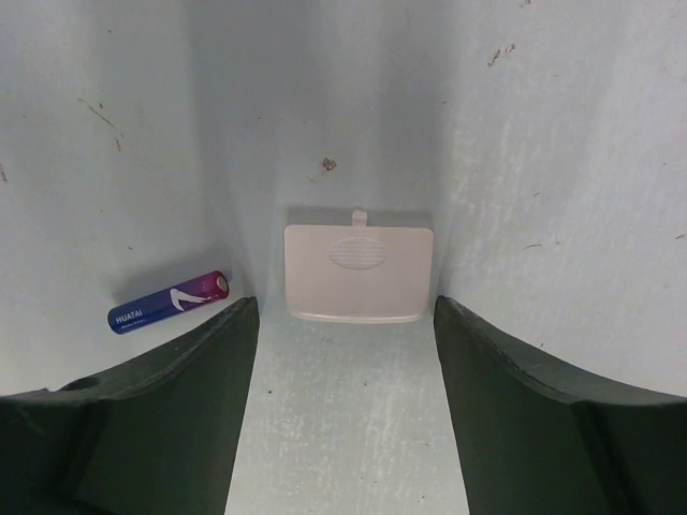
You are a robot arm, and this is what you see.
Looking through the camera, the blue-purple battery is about 5.6 inches away.
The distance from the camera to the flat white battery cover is 5.8 inches.
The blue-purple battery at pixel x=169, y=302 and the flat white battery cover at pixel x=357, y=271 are 2.6 inches apart.
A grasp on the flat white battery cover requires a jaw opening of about 2.0 inches.
